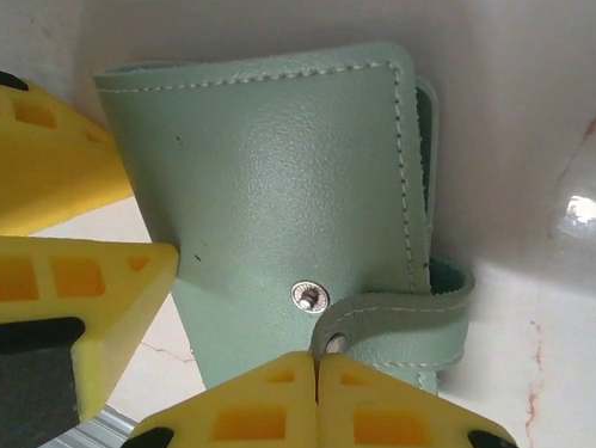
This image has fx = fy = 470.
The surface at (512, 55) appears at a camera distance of 0.079 meters.
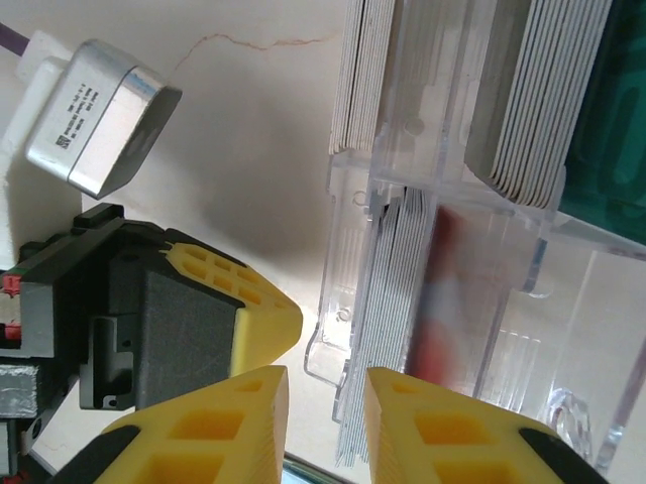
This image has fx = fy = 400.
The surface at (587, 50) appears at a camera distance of 0.064 meters.
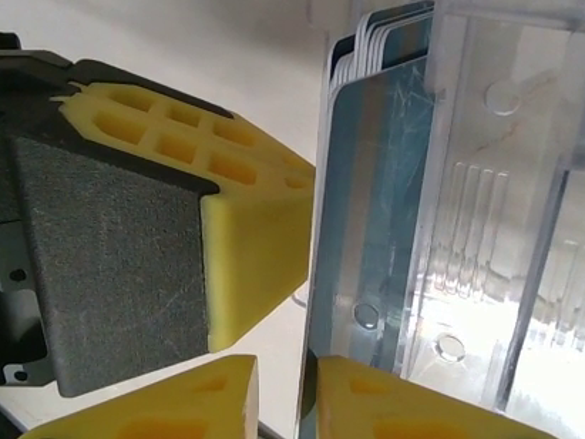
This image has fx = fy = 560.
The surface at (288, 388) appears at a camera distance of 0.247 meters.
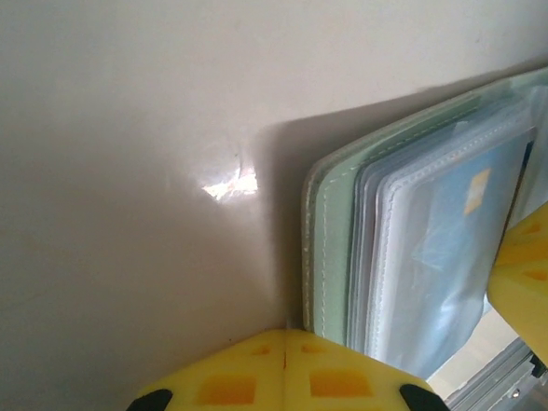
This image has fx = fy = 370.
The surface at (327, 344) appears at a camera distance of 0.080 meters.
